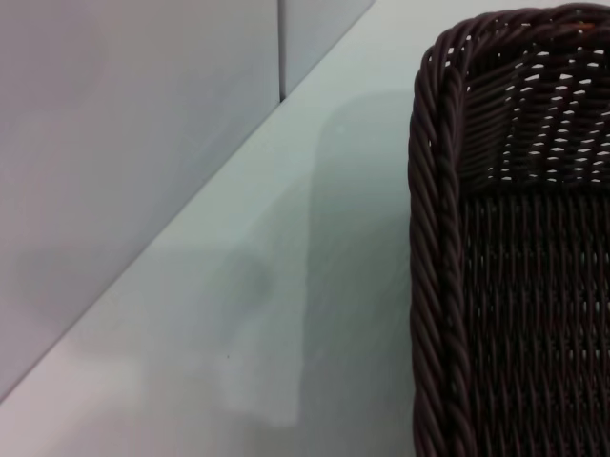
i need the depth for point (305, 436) about 11.8 in
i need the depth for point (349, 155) about 14.6 in
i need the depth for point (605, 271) about 12.8 in
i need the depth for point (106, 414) about 12.1 in
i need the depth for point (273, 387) about 12.3 in
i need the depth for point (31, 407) about 12.1 in
